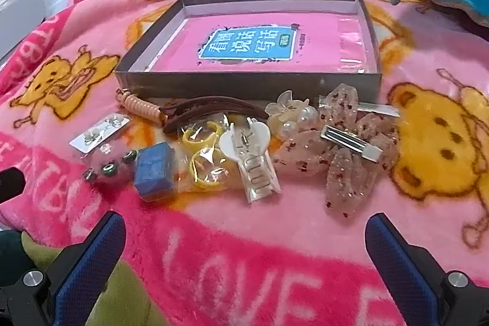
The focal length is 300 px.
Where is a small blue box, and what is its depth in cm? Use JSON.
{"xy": [154, 174], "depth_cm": 23.2}
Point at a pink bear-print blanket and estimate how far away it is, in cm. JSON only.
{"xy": [296, 280], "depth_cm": 18.0}
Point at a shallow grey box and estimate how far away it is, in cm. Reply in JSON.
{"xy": [248, 82], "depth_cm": 29.9}
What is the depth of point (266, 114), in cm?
27.5
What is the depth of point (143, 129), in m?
0.309
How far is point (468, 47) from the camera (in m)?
0.314
